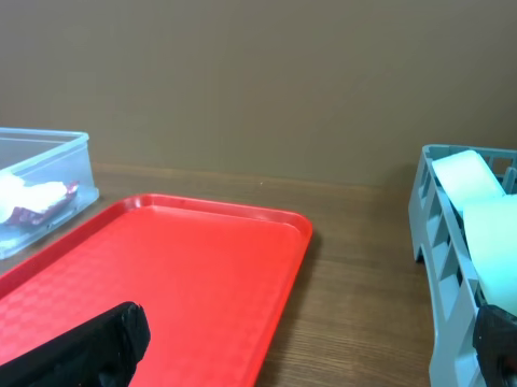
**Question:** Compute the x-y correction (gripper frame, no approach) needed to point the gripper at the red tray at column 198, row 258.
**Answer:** 134 mm left, 175 mm down

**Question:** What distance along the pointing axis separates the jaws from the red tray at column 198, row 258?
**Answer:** roughly 276 mm

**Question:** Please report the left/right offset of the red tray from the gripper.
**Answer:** 134 mm left

